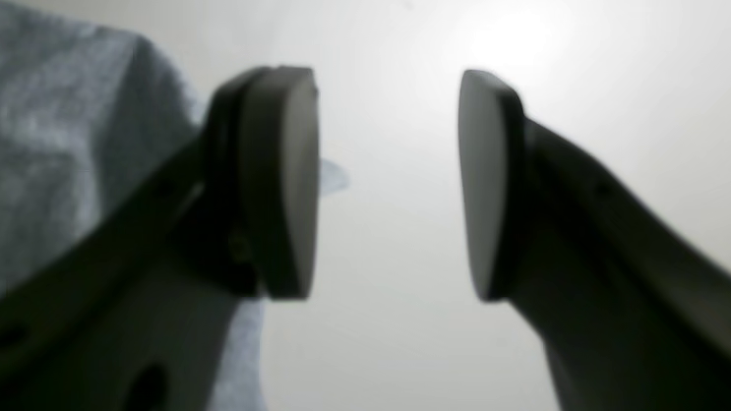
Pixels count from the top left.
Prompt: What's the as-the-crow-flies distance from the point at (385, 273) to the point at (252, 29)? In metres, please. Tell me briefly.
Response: I get 0.129 meters.

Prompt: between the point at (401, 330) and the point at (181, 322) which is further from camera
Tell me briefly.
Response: The point at (401, 330), I'd say.

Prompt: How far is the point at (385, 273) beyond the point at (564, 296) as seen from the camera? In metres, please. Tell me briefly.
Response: Looks like 0.184 meters.

